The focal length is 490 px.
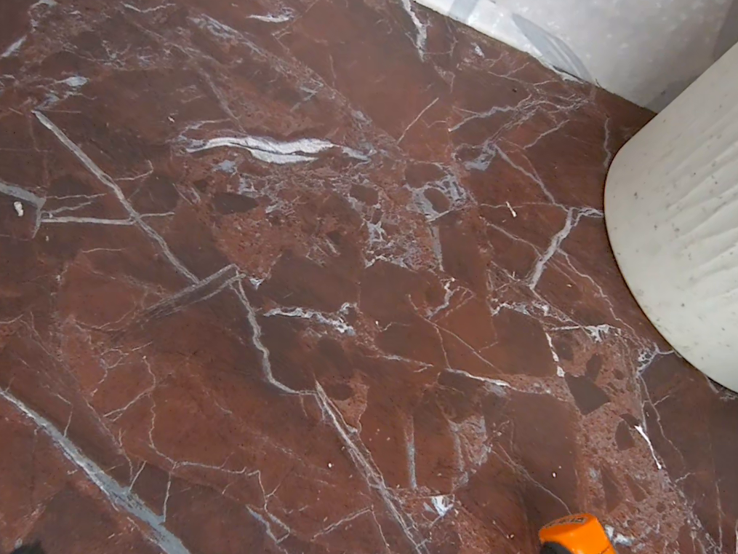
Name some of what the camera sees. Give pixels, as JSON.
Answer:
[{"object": "orange bottle cap", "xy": [574, 539]}]

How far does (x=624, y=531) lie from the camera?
0.316 metres

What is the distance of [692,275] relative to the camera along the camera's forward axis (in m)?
0.351

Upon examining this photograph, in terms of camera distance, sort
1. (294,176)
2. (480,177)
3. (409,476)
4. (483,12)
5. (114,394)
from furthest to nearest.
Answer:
(483,12) > (480,177) > (294,176) > (409,476) > (114,394)

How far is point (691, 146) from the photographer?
1.152ft

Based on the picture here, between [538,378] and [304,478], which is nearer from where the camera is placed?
[304,478]

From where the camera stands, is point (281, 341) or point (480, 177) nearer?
point (281, 341)

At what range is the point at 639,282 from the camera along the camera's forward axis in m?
0.383

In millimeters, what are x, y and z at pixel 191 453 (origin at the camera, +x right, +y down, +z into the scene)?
(-91, 84, 236)

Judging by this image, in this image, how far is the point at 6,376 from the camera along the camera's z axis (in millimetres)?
215

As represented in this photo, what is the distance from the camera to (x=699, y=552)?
0.330 meters

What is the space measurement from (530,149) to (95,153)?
0.318 meters

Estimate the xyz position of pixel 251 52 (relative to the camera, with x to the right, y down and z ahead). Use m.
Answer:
(-0.086, -0.150, 0.347)

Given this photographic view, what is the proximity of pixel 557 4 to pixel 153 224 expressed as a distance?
38.3 cm

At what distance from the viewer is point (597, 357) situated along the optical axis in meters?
0.358

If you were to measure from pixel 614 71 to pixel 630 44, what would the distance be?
2.3 centimetres

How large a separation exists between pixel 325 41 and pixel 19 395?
306 millimetres

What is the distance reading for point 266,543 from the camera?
23.5 cm
